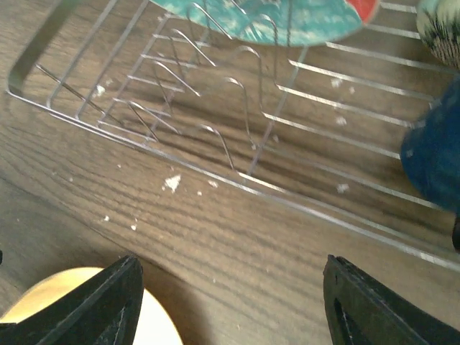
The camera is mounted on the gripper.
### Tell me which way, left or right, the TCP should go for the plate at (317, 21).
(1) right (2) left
1

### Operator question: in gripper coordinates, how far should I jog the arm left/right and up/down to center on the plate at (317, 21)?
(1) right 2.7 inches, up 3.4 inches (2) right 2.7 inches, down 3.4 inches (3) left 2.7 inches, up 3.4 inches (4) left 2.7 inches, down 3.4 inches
1

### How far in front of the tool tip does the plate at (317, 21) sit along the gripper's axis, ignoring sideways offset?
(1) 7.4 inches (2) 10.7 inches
1

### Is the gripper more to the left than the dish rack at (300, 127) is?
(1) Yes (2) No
1

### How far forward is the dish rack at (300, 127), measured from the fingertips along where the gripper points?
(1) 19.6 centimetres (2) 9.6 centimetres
1

